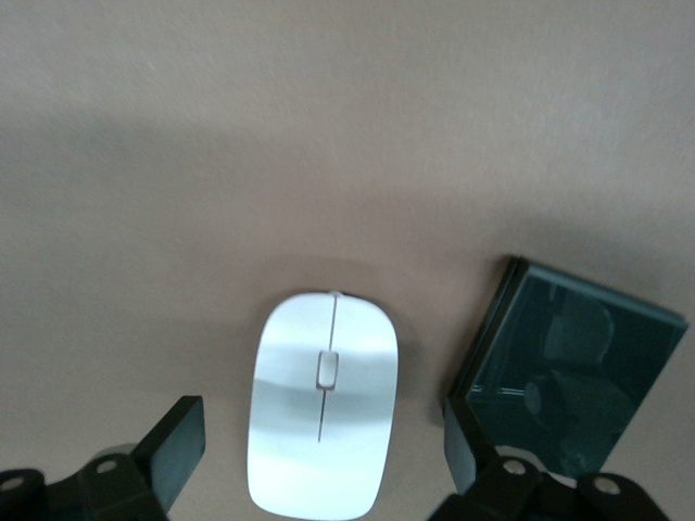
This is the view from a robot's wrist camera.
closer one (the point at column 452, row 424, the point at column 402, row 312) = point at column 452, row 424
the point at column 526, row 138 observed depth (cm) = 16.0
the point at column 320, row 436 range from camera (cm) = 16.5
